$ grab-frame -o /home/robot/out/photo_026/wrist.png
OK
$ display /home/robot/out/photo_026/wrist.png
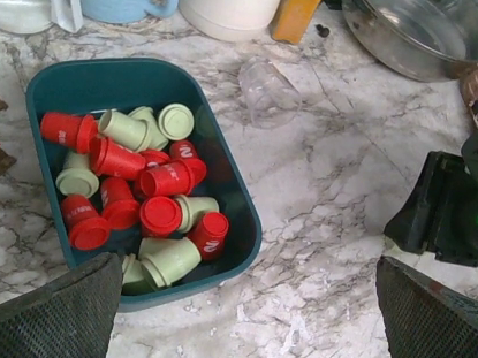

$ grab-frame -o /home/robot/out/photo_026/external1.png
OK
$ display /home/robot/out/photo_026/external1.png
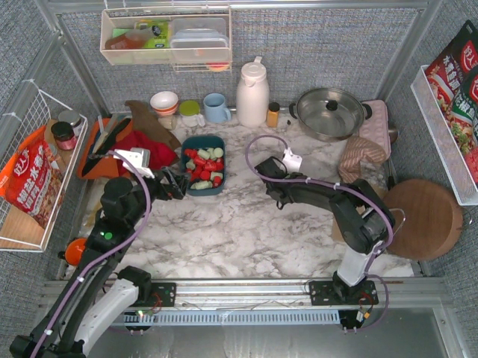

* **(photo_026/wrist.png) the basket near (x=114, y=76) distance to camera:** 459mm.
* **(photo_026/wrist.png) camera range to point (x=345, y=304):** 450mm.
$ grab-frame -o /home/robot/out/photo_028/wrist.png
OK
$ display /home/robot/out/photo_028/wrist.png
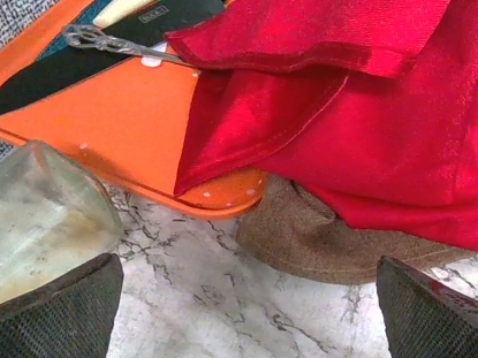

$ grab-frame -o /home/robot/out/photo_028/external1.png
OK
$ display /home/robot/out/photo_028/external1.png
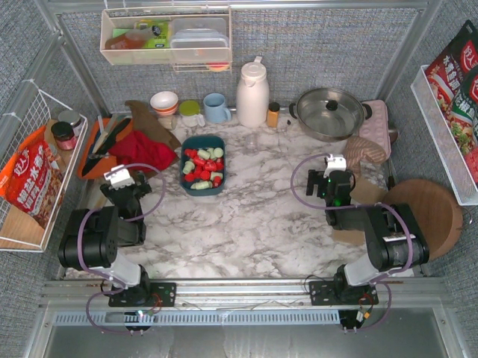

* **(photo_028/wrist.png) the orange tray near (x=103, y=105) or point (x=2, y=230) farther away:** The orange tray near (x=103, y=105).
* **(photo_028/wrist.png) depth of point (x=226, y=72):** 276mm.
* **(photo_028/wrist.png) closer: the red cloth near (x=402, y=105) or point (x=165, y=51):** The red cloth near (x=402, y=105).
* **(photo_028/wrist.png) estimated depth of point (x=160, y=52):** 326mm.
